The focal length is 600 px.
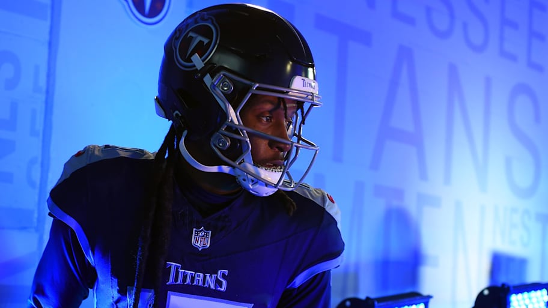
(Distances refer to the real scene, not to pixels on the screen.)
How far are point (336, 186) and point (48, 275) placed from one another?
144 cm

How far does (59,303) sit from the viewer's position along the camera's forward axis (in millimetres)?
1188

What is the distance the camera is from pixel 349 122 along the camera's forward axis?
2.51 metres

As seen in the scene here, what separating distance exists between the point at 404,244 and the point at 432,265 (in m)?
0.25

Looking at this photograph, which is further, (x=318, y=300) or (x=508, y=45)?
(x=508, y=45)

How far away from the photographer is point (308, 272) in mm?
1229

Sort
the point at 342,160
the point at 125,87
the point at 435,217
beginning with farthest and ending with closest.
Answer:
1. the point at 435,217
2. the point at 342,160
3. the point at 125,87

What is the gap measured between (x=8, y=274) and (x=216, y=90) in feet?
2.76

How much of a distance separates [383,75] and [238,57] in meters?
1.60

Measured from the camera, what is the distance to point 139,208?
3.83ft

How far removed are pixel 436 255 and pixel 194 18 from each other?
209 cm

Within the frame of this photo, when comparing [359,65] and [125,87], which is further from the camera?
[359,65]

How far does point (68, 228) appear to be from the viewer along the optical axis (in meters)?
1.18

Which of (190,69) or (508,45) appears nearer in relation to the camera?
(190,69)

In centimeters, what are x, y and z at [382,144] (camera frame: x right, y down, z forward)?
(47, -4, 264)

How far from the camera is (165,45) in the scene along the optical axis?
130 centimetres

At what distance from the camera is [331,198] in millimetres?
1333

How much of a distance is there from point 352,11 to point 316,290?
1.57m

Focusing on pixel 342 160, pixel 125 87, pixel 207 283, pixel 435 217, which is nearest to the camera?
pixel 207 283

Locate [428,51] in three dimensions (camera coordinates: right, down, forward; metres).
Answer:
(0.73, -0.49, 2.88)

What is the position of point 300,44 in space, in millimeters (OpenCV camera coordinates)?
(54, -220, 1217)

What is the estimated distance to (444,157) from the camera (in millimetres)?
2973

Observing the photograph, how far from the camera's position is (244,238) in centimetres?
119
